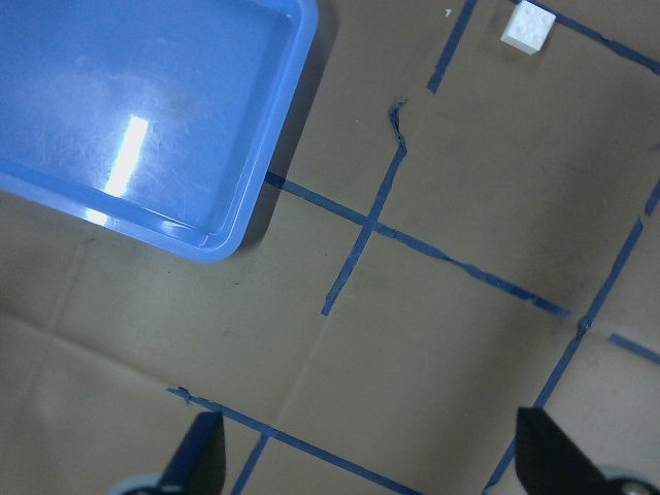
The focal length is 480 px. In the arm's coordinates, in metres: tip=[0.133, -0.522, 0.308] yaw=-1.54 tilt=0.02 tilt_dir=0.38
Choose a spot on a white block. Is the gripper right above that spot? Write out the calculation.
White block: at (530, 23)
Where the gripper would land: (347, 277)
Error right in the image ≈ 0.163 m
Error up in the image ≈ 0.224 m
Image right, in the arm's axes = (cos(yaw), sin(yaw)) = (cos(-1.54), sin(-1.54)) = (0.031, -1.000)
Image up, in the arm's axes = (-sin(yaw), cos(yaw)) = (1.000, 0.031)
Move = error right × image right + error up × image up = 0.163 × (0.031, -1.000) + 0.224 × (1.000, 0.031) = (0.229, -0.156) m
Goal = tip + move = (0.133, -0.522) + (0.229, -0.156) = (0.362, -0.678) m
Length of the move = √(0.229² + (-0.156)²) = 0.277 m
Lined up (within 0.02 m)? 0.277 ≥ 0.02, so no
